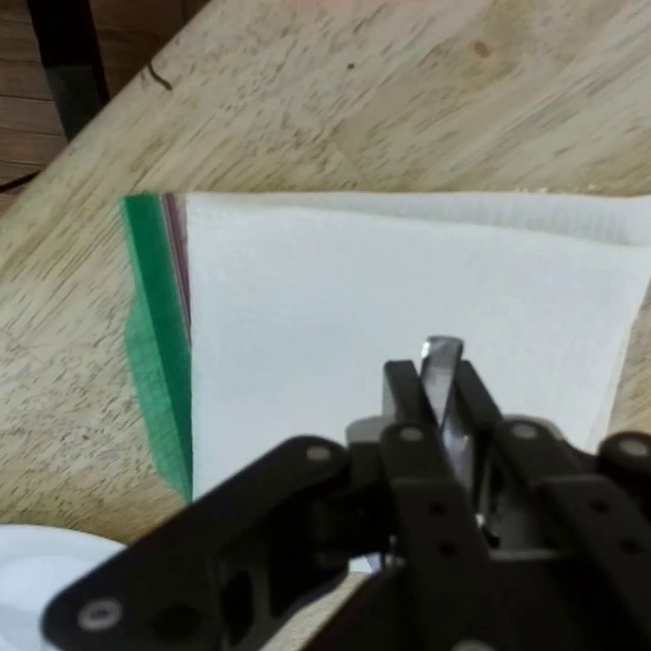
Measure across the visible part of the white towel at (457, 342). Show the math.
True span ≈ 14.6 cm
Opposite edges: (192, 344), (626, 342)
Span in pixels = √((626 − 192)² + (344 − 342)²) = 434 px
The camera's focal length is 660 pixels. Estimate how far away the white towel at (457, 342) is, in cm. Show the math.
Distance = focal length × true span / span in pixels = 660 × 14.6 / 434 = 22.2 cm
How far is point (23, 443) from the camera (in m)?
0.268
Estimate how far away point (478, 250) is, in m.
0.206
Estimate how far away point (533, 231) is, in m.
0.202
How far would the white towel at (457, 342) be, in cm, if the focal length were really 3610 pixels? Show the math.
Distance = focal length × true span / span in pixels = 3610 × 14.6 / 434 = 121.4 cm
